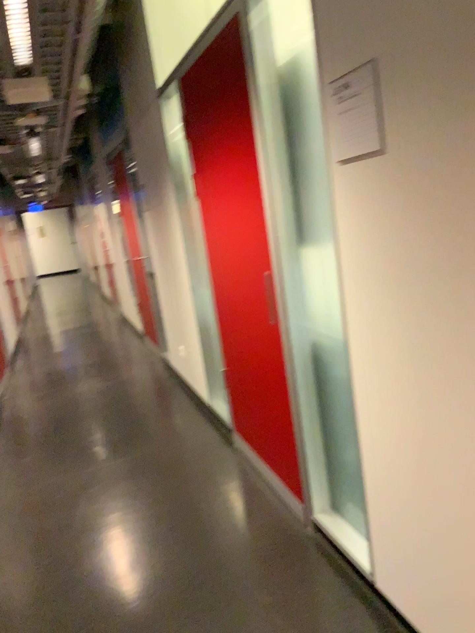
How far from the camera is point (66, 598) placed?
206 cm

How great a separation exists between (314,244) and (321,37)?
2.32ft

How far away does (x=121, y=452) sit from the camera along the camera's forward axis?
3297 mm

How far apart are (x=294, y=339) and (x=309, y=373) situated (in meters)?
0.16

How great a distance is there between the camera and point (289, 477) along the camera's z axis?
8.27 ft

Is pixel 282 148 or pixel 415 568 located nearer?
pixel 415 568

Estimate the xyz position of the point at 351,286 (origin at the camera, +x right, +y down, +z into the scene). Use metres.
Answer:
(0.35, -0.07, 1.62)

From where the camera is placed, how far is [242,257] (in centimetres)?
253

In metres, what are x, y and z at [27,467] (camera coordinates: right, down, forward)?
(-1.30, 0.98, 3.27)

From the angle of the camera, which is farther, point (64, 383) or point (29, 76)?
point (64, 383)

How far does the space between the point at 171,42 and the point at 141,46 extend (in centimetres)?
22

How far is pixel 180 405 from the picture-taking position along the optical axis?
158 inches

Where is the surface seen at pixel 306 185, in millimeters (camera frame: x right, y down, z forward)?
(262, -462, 1957)

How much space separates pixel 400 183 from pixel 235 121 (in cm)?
120

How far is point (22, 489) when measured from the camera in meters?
3.00

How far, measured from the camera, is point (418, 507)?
1.48 metres

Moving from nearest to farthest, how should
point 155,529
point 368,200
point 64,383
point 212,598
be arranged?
point 368,200 < point 212,598 < point 155,529 < point 64,383

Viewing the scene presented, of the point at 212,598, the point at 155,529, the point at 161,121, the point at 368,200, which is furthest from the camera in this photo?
the point at 161,121

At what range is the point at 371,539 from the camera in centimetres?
179

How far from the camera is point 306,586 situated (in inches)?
76.7

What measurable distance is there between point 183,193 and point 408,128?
8.08 ft

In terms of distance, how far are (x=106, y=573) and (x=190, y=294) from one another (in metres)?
2.05

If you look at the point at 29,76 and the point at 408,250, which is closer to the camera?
the point at 408,250
